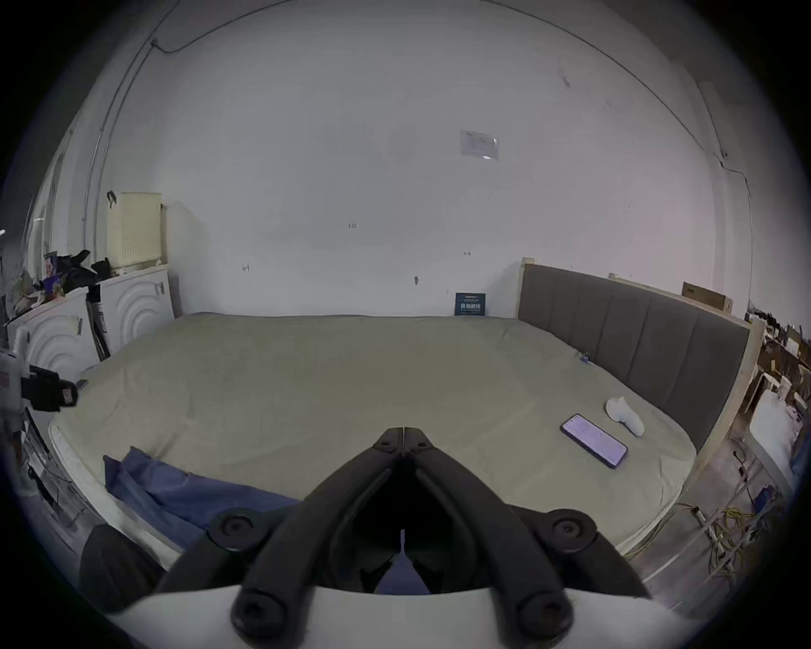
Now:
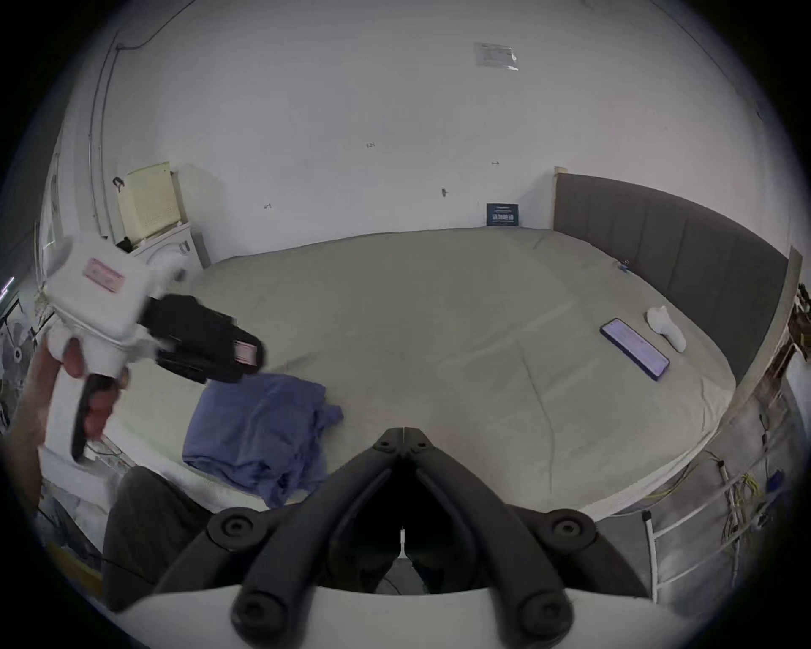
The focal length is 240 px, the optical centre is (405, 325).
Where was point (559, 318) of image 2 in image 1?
[521, 418]
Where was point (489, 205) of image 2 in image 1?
[458, 295]
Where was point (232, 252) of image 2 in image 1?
[205, 306]
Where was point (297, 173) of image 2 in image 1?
[279, 241]
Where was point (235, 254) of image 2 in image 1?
[207, 308]
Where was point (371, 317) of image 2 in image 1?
[343, 415]
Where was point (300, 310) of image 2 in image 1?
[271, 396]
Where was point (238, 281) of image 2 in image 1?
[209, 344]
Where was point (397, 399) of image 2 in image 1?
hidden
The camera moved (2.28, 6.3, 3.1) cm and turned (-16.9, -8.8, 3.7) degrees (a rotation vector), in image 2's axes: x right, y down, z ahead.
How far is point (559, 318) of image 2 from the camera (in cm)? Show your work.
Match in image 1: (521, 418)
Lens distortion: too large to triangulate
Depth: about 42.4 cm
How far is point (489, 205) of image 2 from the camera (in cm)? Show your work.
Match in image 1: (458, 295)
Lens distortion: too large to triangulate
Depth: about 109.4 cm
